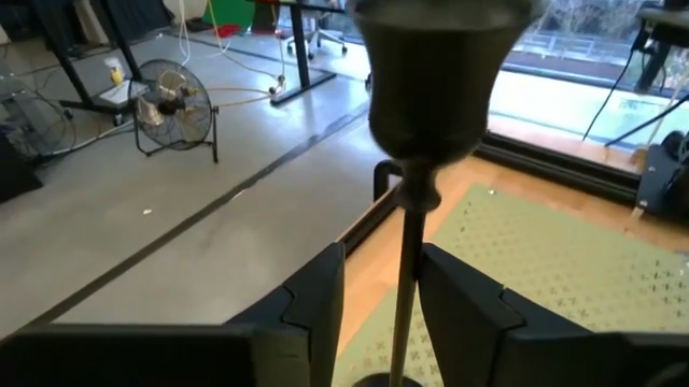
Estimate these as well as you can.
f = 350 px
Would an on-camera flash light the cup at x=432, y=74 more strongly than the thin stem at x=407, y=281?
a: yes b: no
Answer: a: yes
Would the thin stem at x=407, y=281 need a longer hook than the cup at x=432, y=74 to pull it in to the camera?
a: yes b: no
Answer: a: yes
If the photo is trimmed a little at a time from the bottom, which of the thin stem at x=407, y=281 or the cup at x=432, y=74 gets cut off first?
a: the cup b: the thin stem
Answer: b: the thin stem
